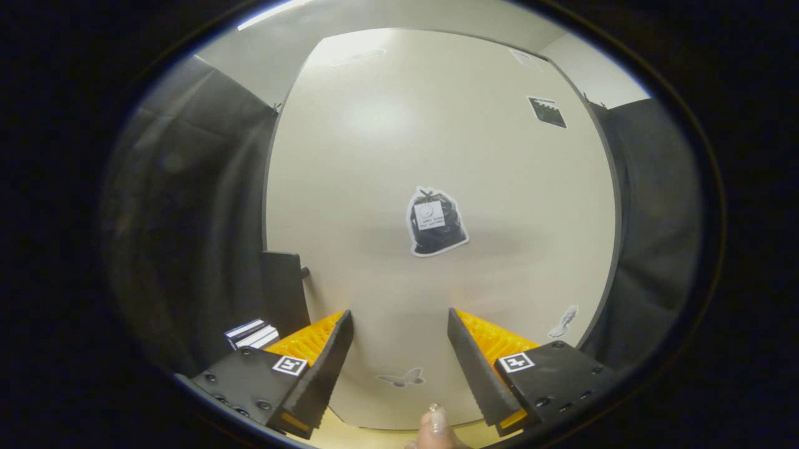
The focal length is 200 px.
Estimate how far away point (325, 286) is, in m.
0.163
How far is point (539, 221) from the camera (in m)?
0.153
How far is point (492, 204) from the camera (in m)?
0.158
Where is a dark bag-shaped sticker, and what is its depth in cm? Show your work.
Pixel: (437, 228)
Opposite edges: (408, 224), (460, 216)
Apparent span = √((460 − 408)² + (224 − 216)²) = 53 px
True span ≈ 4.3 cm
Distance = focal length × true span ÷ apparent span = 200 × 4.3 ÷ 53 = 16.2 cm
